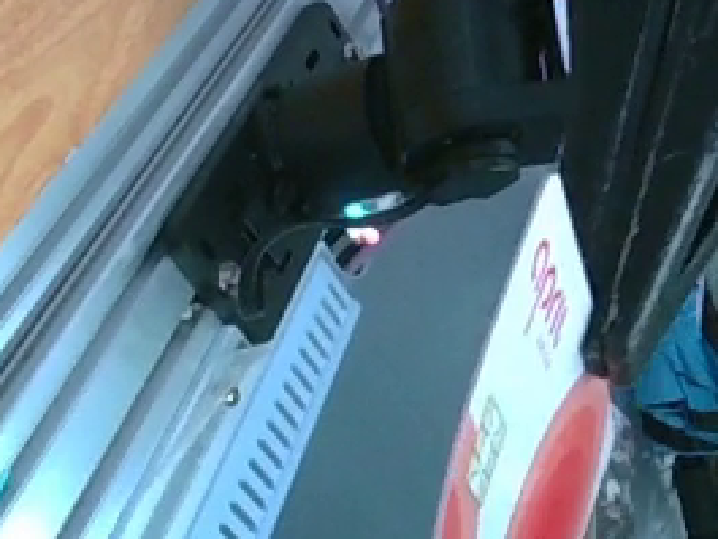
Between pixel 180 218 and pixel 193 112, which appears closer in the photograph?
pixel 180 218

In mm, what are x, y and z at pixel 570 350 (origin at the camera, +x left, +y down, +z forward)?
(-26, 10, 129)

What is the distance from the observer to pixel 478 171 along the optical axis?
0.420 meters

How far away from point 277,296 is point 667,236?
0.351 m

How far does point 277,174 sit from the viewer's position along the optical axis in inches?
18.98

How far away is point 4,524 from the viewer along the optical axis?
34.6 cm

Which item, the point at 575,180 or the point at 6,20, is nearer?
the point at 575,180

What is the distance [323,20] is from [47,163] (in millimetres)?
212

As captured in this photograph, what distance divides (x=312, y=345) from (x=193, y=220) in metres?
0.097

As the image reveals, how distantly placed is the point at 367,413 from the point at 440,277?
0.412 ft

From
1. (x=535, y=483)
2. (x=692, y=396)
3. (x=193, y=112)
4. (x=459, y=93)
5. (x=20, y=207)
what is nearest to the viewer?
(x=535, y=483)

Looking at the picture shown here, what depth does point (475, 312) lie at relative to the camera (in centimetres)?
66.1

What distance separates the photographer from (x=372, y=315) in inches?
21.84

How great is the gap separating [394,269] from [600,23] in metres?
0.449

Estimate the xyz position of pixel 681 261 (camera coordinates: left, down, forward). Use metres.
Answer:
(-0.042, -0.001, 0.136)

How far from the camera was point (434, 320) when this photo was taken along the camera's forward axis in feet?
2.009

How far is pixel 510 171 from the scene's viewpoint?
0.420 m

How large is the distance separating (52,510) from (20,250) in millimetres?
90

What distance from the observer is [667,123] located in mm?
131

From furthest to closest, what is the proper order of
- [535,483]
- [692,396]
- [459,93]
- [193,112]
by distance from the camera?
[692,396]
[193,112]
[459,93]
[535,483]

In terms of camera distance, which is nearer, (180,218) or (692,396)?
(180,218)

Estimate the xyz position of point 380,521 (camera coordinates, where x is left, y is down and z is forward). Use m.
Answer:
(-0.011, 0.124, 0.523)

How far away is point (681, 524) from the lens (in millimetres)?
879
